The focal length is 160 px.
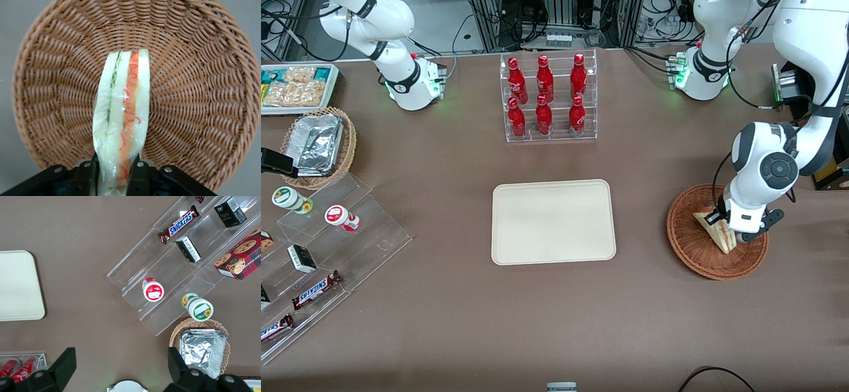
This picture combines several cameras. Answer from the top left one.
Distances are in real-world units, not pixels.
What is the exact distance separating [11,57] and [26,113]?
0.105 metres

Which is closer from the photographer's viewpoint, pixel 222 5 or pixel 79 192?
pixel 79 192

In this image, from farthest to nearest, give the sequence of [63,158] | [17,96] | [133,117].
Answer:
1. [63,158]
2. [17,96]
3. [133,117]

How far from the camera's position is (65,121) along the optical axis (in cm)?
24.6

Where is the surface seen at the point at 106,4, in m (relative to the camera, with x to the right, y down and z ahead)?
(-0.028, -0.107, 0.188)

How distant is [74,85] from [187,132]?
0.175 meters

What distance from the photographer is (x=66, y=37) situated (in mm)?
208

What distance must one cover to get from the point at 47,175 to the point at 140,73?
4.43 inches

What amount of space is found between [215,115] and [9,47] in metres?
0.316

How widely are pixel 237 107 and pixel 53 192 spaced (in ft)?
0.646

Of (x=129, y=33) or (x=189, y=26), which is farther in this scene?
(x=129, y=33)

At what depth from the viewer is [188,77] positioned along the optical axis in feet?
0.704

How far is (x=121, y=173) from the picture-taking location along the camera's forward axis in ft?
0.418

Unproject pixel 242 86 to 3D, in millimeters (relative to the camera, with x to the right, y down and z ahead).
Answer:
(122, -12, 176)

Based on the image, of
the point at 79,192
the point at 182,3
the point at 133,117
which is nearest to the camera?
the point at 79,192

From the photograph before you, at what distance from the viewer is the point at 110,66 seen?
16.7 cm

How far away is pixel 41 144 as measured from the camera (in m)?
0.221

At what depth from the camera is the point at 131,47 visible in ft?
0.716

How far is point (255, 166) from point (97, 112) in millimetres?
257

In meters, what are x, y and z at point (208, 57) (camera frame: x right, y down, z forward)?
(0.097, -0.050, 0.200)

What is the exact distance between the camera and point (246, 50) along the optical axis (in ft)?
0.538

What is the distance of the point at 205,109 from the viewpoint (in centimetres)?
22.2

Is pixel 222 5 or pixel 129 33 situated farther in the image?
pixel 129 33
